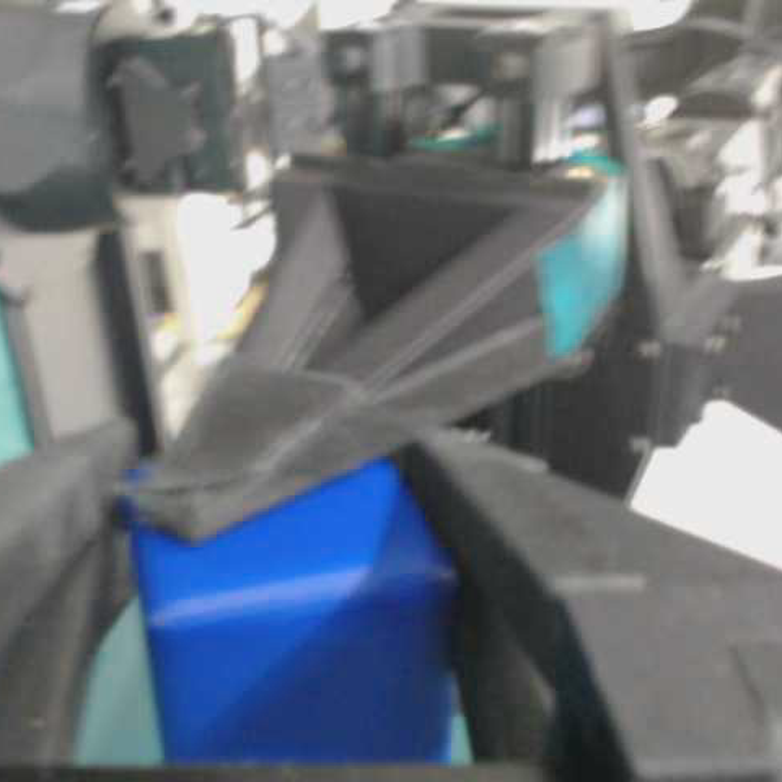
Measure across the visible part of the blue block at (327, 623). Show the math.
Actual size ≈ 3.9 cm
Endpoints: (149, 649), (452, 605)
Apparent size = √((452 - 149)² + (649 - 605)²) = 306 px
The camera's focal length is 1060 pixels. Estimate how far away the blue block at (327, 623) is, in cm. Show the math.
Distance from the camera = focal length × actual size / apparent size = 1060 × 3.9 / 306 = 13.5 cm
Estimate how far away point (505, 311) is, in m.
0.160
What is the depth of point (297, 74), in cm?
52.1
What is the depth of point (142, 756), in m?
0.629
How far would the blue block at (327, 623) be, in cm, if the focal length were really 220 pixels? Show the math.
Distance from the camera = focal length × actual size / apparent size = 220 × 3.9 / 306 = 2.8 cm
